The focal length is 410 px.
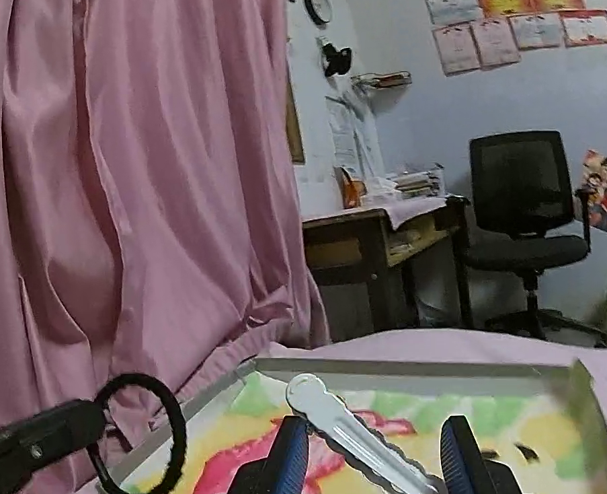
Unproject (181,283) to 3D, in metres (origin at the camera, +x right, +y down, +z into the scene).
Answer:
(-0.256, 0.068, 0.841)

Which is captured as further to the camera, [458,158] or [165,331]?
[458,158]

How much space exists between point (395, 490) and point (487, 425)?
251 mm

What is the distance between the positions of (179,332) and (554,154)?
1647mm

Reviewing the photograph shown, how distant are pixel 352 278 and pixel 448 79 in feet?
4.662

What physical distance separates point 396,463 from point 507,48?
2196 millimetres

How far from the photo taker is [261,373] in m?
0.445

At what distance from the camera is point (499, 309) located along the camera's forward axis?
6.353ft

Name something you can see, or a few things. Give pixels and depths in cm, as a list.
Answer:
- silver scalloped hair clip [367,447]: 10.1 cm
- desk [367,245]: 103.6 cm

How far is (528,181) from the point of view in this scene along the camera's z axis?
5.295 feet

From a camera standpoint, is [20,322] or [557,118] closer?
[20,322]

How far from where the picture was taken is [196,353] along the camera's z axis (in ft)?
2.646

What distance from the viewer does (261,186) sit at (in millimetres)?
1007

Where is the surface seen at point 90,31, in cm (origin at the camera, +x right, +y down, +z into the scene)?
(-36.6, -37.2, 55.7)

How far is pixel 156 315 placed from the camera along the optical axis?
77.0 centimetres

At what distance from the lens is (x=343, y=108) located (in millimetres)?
1851

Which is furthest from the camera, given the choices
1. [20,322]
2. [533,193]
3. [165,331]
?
[533,193]

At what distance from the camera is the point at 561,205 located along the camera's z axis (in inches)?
60.41
